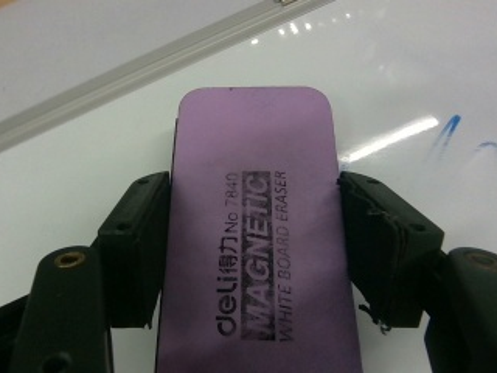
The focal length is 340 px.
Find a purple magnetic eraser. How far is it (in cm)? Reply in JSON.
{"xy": [257, 313], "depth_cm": 7.8}
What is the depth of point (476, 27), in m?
0.143
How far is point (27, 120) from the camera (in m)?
0.172
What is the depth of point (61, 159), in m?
0.159
